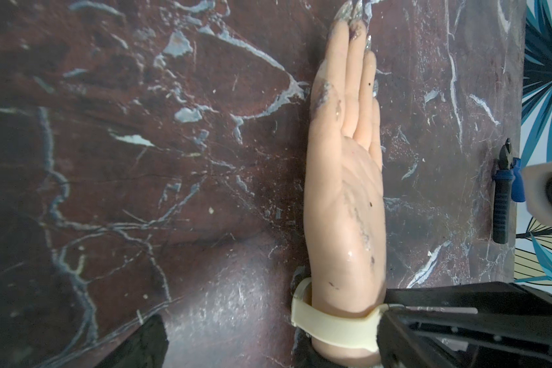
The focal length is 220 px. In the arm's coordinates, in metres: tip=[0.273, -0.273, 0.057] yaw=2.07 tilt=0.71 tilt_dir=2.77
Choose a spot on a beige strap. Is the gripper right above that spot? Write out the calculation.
Beige strap: at (343, 332)
Spot straight below the gripper: (231, 287)
Gap right in the image: about 0.048 m
Gap up in the image: about -0.021 m
Image right, in the arm's axes = (cos(yaw), sin(yaw)) = (cos(2.07), sin(2.07)) = (-0.479, 0.878)
Image up, in the arm's axes = (-sin(yaw), cos(yaw)) = (-0.878, -0.479)
Move = gap right * image right + gap up * image up = 0.048 * (-0.479, 0.878) + (-0.021) * (-0.878, -0.479) = (-0.005, 0.052) m
Goal = tip + move = (0.273, -0.273) + (-0.005, 0.052) = (0.268, -0.221) m
Length of the move = sqrt((-0.005)^2 + 0.052^2) = 0.052 m
Lined up (within 0.02 m)? 0.052 >= 0.02, so no
